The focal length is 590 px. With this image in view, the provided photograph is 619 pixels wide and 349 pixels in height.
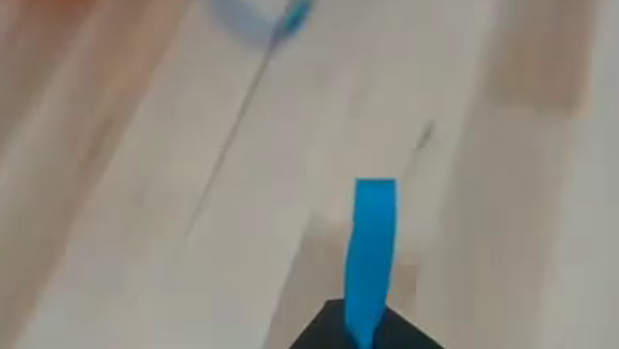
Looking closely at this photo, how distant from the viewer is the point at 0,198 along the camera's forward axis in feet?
0.797

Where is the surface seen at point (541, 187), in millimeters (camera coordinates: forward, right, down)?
(233, 91, 5)

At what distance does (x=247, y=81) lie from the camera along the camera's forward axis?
10.40 inches

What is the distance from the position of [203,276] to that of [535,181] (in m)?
0.135

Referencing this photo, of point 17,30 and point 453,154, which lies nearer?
point 453,154

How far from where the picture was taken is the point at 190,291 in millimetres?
220

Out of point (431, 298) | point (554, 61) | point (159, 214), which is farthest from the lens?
point (554, 61)

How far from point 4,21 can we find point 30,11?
0.013 metres

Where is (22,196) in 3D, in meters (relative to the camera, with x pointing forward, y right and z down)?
(0.243, -0.119, 0.009)

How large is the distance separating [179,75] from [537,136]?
156mm

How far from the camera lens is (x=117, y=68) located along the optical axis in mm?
272

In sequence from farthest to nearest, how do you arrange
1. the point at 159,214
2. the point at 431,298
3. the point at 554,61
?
the point at 554,61
the point at 159,214
the point at 431,298

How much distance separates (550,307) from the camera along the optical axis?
0.691 feet

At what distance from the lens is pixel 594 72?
0.257 metres

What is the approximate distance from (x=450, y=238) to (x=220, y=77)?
4.80 inches

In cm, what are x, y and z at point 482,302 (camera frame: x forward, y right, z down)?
(21.3, 6.3, 4.7)

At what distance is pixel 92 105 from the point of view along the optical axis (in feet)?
0.861

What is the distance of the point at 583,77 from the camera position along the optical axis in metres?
0.256

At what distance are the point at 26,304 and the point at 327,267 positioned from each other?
116 millimetres

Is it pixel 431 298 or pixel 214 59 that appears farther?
pixel 214 59

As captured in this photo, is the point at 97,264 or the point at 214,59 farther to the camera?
the point at 214,59

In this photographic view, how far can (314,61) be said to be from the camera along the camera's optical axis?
0.267m

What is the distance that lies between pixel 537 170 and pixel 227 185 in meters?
0.124
